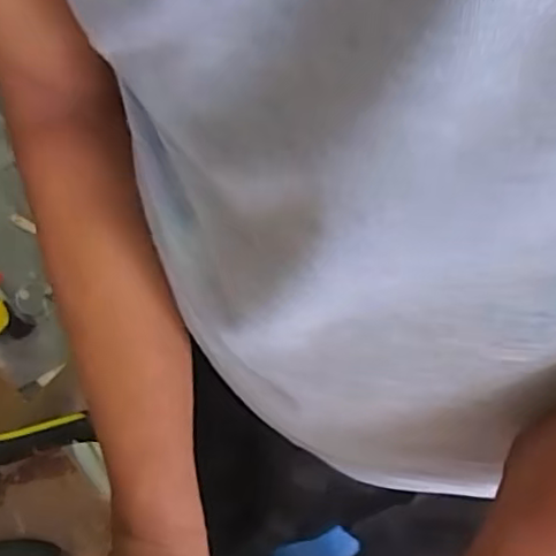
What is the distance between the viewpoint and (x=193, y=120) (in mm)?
272

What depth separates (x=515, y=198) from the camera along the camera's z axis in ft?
0.685

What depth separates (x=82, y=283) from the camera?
368 mm

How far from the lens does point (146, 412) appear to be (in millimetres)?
354

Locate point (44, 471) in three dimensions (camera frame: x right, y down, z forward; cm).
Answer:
(-17.2, 14.2, 50.1)

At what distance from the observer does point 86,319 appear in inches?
14.46

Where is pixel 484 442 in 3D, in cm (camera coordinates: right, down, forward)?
(8.2, 6.9, 31.0)

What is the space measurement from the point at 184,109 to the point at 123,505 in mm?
192

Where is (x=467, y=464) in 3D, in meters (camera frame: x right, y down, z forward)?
(0.083, 0.085, 0.336)

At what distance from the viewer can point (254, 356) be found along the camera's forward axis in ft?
0.994

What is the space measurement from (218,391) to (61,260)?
0.399 ft

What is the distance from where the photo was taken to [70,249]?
0.367m

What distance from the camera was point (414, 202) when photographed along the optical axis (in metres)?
0.213

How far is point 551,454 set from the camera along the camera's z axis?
25.9 cm
